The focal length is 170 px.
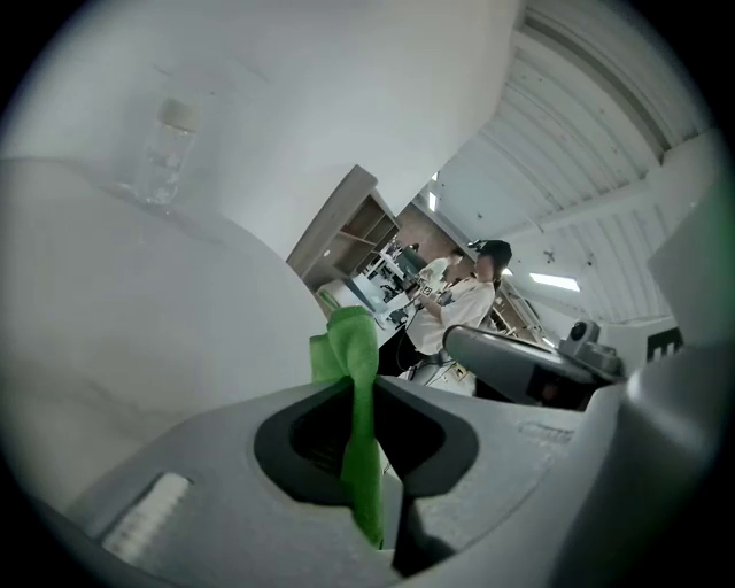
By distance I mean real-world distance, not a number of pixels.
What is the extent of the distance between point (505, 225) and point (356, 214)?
327.5 cm

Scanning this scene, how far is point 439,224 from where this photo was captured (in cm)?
423.6

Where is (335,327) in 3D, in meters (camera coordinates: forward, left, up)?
(0.111, 0.017, -0.025)

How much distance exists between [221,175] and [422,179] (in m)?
1.388

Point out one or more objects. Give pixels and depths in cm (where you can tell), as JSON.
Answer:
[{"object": "cloth", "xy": [357, 379], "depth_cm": 9.8}, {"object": "tabletop", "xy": [103, 333]}]

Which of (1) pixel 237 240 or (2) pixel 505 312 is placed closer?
(1) pixel 237 240

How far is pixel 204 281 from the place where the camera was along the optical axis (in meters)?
0.161

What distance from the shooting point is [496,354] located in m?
0.092

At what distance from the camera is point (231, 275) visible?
0.648 ft

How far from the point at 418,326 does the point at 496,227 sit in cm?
346.3

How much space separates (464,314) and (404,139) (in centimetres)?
98.5

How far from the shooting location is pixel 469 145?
166.6 cm

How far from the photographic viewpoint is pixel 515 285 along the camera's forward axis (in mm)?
3537

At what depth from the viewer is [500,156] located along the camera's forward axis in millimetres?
1430

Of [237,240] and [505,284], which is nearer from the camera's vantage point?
[237,240]

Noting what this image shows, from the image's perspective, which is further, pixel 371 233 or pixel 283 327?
pixel 371 233

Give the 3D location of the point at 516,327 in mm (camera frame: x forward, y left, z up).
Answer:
(3603, -4037, -984)

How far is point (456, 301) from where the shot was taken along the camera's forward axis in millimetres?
954
